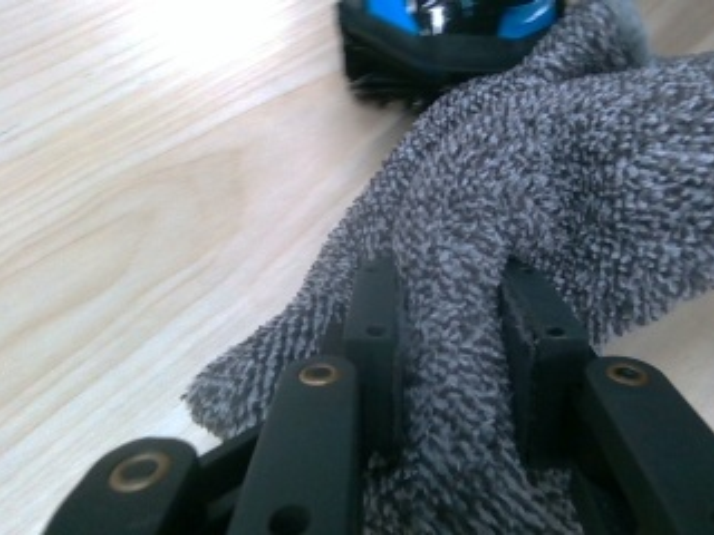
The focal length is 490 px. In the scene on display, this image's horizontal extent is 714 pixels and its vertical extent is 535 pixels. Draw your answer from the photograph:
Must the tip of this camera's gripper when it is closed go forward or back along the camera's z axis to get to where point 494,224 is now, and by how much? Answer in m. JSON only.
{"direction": "back", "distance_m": 0.020}

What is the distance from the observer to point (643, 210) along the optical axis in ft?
0.28

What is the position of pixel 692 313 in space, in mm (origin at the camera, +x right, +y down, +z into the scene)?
(93, 13, 126)

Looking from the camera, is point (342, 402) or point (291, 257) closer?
point (342, 402)

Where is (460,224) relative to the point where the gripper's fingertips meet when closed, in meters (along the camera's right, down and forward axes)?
(0.001, -0.016, -0.019)

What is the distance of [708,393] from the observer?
0.12 meters

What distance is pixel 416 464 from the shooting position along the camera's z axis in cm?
7.7

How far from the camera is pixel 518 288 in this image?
8.4 cm

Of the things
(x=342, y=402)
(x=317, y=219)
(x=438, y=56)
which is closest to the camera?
(x=342, y=402)

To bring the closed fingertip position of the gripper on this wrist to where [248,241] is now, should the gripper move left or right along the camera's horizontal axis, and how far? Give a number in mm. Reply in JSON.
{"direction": "left", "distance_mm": 49}

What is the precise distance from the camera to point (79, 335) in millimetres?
127

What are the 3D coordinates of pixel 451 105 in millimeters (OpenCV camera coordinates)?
(21, -35, 103)

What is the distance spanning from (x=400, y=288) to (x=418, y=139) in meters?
0.04

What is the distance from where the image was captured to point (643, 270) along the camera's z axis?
0.09 meters

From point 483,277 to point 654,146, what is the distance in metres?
0.04

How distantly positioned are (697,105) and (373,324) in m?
0.07

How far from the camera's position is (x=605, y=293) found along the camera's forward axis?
89mm

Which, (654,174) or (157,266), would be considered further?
(157,266)

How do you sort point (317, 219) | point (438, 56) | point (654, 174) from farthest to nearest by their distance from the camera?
point (317, 219), point (438, 56), point (654, 174)

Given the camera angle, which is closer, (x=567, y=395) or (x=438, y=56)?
(x=567, y=395)

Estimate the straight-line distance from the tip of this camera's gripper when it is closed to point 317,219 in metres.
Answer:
0.04

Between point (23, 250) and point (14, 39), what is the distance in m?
0.08

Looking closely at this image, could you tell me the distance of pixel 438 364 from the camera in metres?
0.08

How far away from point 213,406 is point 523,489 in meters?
0.06

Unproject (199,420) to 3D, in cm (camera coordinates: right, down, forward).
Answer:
(-3.0, 2.9, 9.5)

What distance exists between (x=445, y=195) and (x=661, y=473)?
0.06 meters

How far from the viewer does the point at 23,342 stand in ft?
0.42
